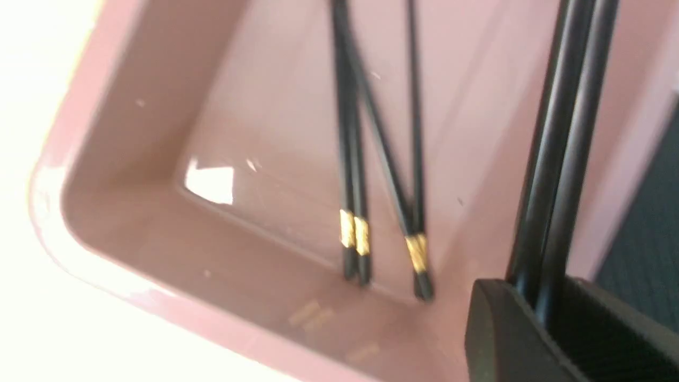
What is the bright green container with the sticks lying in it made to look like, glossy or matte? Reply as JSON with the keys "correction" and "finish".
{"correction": "The container is pink, not bright green.", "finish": "glossy"}
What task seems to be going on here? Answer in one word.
Sorting
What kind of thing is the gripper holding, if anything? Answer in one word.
Chopsticks
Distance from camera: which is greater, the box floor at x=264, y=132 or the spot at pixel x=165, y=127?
It's the box floor at x=264, y=132.
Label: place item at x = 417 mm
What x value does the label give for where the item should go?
417 mm
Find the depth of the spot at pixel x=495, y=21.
Approximately 30.6 centimetres.
